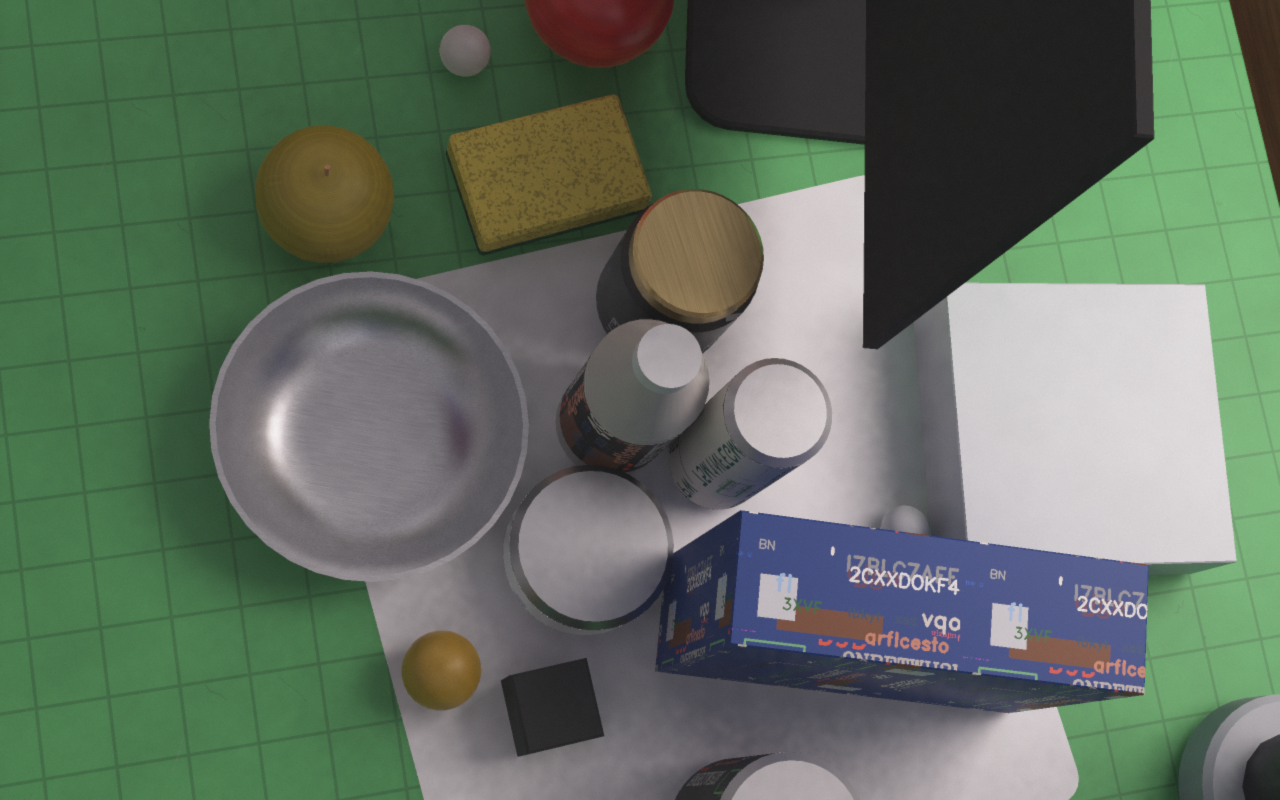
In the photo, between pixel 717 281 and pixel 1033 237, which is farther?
pixel 1033 237

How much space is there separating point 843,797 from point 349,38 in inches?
18.98

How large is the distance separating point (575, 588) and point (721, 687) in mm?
102

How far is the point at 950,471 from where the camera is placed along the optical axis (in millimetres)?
987

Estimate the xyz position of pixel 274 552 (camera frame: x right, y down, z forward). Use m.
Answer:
(-0.186, 0.078, 0.948)

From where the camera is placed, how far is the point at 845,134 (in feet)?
3.44

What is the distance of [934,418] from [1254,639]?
224mm

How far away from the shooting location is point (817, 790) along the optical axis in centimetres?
86.3

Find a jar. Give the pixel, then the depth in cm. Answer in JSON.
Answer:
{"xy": [683, 266], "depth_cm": 91.8}

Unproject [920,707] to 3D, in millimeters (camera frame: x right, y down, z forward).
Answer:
(150, 165, 995)

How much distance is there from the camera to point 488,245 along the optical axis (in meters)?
0.98

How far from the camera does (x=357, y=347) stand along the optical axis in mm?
971

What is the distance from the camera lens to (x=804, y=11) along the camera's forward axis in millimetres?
1060

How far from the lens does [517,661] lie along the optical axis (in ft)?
3.15

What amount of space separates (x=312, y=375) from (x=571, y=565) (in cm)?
16.8

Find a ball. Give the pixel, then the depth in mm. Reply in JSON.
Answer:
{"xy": [465, 50], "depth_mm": 998}

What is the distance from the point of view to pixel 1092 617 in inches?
33.47

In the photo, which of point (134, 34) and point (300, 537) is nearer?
point (300, 537)

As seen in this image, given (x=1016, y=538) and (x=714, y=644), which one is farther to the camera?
(x=1016, y=538)
